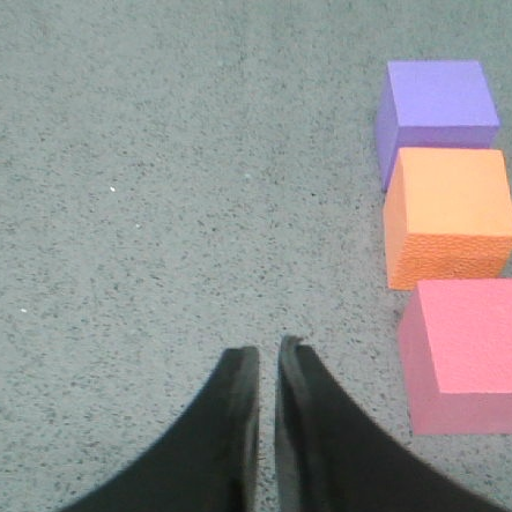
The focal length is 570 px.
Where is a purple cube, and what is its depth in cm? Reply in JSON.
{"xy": [436, 103], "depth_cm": 35.8}
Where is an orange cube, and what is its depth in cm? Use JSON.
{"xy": [449, 210], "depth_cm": 30.8}
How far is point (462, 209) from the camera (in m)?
0.308
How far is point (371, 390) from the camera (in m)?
0.313
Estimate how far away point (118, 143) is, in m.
0.424
